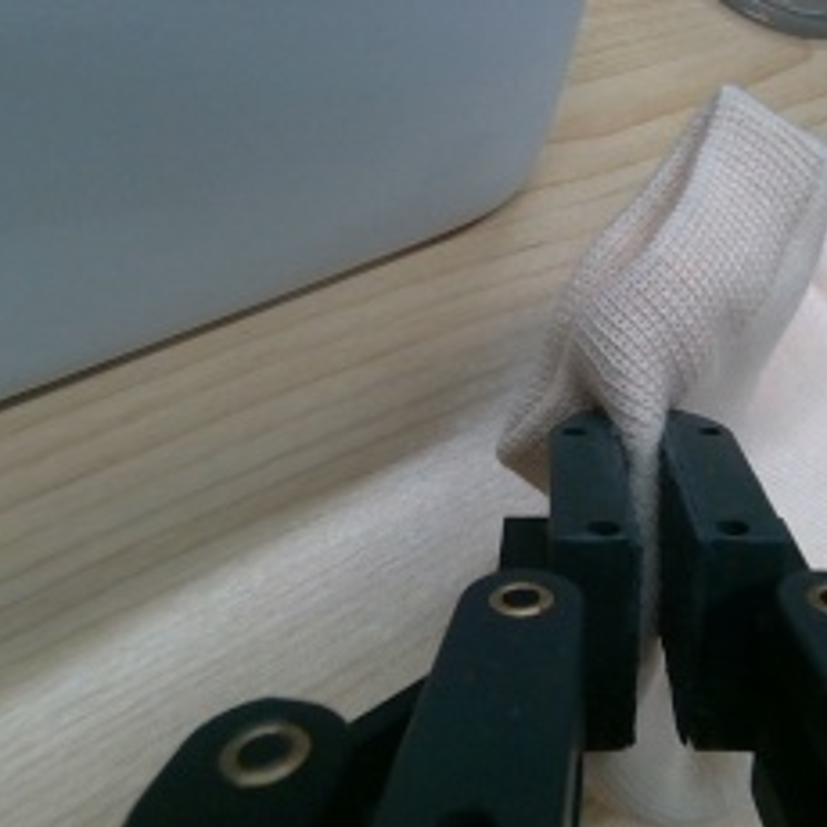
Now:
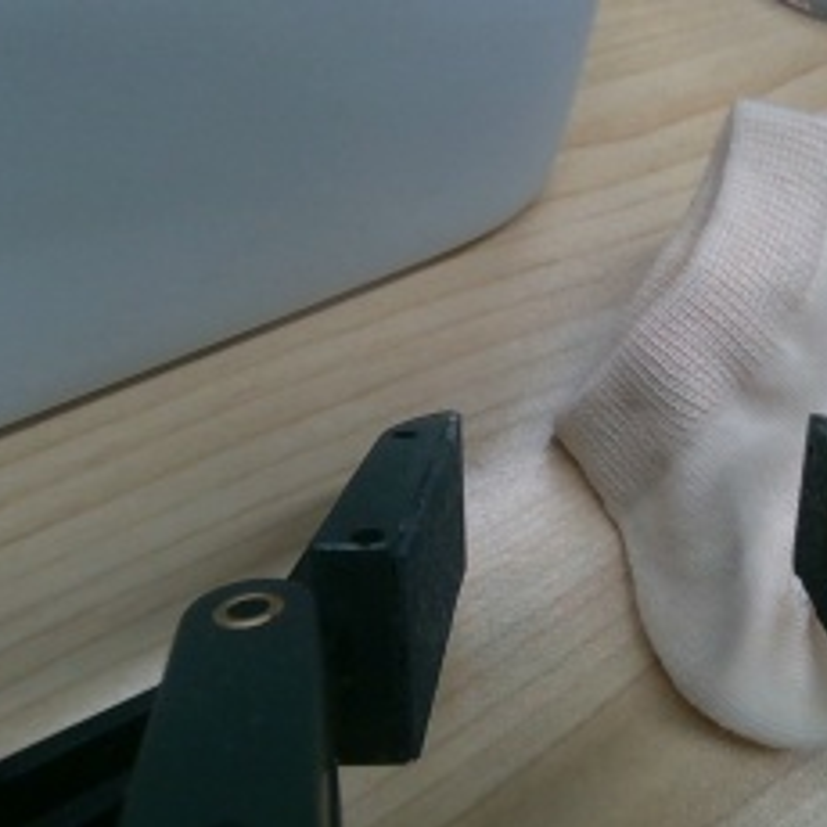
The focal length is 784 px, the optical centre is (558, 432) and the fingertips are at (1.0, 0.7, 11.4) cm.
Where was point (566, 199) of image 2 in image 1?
[550, 188]
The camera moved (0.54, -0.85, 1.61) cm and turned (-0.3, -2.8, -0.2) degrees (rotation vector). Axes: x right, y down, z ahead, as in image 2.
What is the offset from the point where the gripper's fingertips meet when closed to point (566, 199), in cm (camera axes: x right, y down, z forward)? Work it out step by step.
Match in image 1: (550, 188)
Lens distortion: small
Without the rotation = (550, 188) rotated by (0.3, 2.8, 0.2) degrees = (589, 183)
Disparity in x = 589 - 566 = 23 px
Pixels from centre = 589 - 558 = 31 px
Depth = (focal length * move right - pixels from centre * move ahead) / disparity = (784 * 0.54 - 31 * 1.61) / 23 = (423.36 - 49.91) / 23 = 373.45 / 23 = 16.2 cm
Right of the camera = (x - centre x) * depth / focal length = (566 - 558) * 16.2 / 784 = 0.2 cm
Down from the camera = (y - centre y) * depth / focal length = (199 - 432) * 16.2 / 784 = -4.8 cm
From the fingertips = (right, down, depth) - fingertips = (0.2, -4.8, 16.2) - (1.0, 0.7, 11.4) = (-0.8, -5.5, 4.8) cm
Would closing now pinch that exact spot? no
